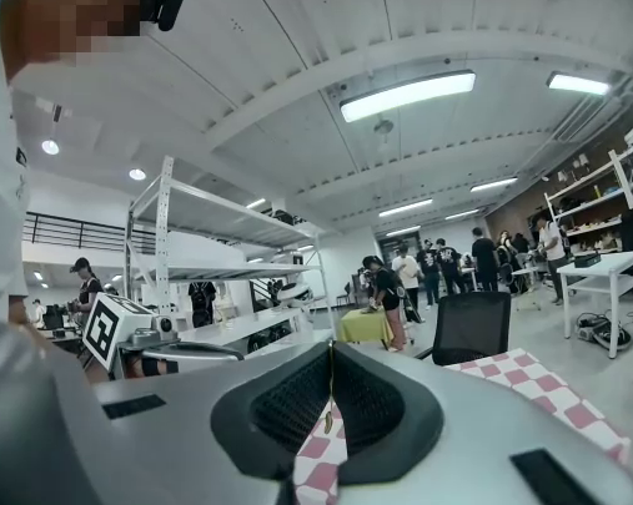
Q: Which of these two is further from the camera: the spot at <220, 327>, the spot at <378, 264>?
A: The spot at <378, 264>
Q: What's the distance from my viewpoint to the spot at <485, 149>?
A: 2.23m
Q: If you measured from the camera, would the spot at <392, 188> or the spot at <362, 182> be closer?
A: The spot at <362, 182>
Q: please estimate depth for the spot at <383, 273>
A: 2.55m
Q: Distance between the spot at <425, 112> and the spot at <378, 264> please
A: 2.13m
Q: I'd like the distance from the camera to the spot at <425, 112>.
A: 1.74m
